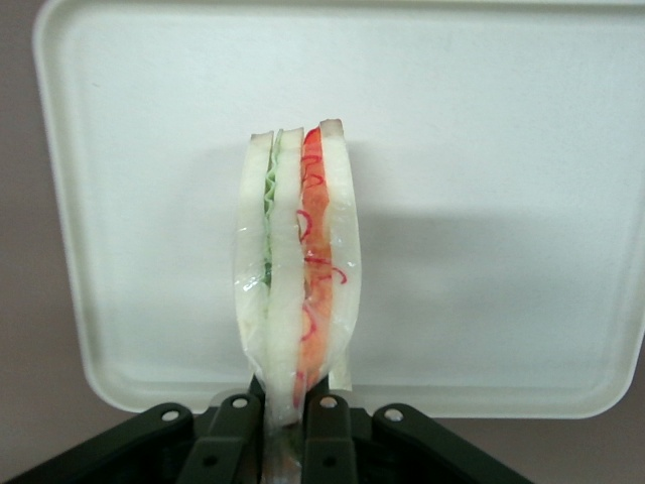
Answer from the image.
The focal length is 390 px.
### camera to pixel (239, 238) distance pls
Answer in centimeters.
15.9 centimeters.

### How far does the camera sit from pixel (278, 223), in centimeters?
15.9 centimeters.

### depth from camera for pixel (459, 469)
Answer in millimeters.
89 millimeters.

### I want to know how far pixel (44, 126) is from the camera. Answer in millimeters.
236 millimeters.

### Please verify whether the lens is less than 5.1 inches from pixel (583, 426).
No.

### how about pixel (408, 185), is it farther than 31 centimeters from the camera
No.

